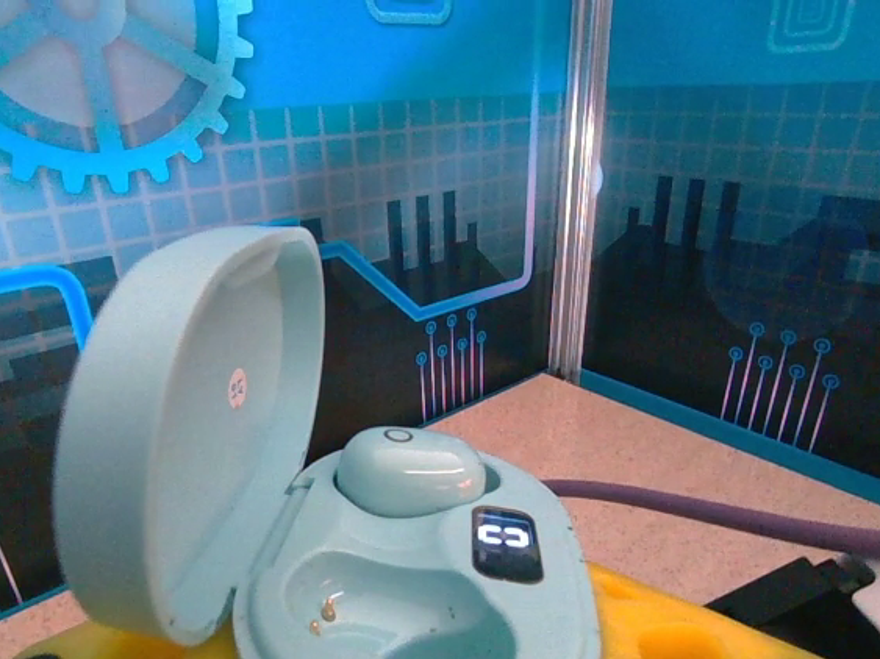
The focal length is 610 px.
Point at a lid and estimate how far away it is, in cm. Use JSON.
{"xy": [188, 414], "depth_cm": 6.7}
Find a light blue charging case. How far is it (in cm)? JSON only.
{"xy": [375, 639], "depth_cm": 6.5}
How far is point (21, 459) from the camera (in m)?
0.536
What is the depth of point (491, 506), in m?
0.082
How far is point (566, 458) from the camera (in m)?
0.737
